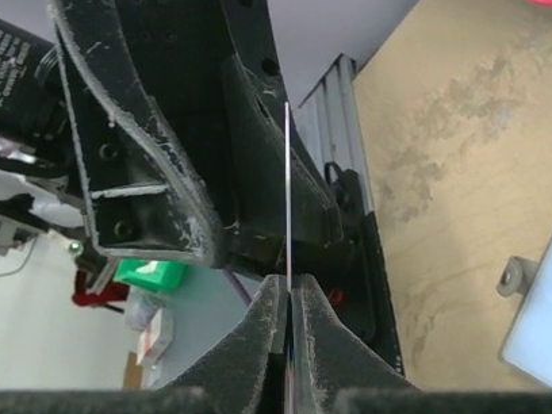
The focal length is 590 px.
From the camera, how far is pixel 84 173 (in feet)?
0.73

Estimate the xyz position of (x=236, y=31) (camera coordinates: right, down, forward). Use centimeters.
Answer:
(-1.6, -6.9, 23.4)

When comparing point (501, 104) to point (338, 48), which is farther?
point (338, 48)

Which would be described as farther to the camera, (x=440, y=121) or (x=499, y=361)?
(x=440, y=121)

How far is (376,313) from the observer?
0.48m

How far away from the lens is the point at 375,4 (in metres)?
0.68

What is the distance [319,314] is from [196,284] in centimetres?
84.0

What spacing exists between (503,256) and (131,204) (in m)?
0.26

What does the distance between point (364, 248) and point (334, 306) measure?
0.06 metres

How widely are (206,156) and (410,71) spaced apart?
15.39 inches

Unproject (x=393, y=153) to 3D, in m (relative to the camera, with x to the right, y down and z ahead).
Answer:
(0.111, -0.050, 0.556)

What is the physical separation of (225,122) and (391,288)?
288 millimetres

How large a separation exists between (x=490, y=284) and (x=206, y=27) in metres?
0.26

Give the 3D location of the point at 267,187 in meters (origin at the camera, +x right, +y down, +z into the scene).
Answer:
(-0.003, -0.007, 0.213)

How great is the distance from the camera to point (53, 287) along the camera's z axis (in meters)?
2.80

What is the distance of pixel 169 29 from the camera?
0.24 m

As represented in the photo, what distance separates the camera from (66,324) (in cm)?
280.3

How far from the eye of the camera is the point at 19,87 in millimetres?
287

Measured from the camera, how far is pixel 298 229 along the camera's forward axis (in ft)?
0.63

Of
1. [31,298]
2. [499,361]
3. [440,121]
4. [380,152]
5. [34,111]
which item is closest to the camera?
[34,111]

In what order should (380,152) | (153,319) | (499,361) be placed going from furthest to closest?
1. (153,319)
2. (380,152)
3. (499,361)

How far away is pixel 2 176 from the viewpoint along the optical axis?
50.6cm

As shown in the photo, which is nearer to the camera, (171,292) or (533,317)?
(533,317)
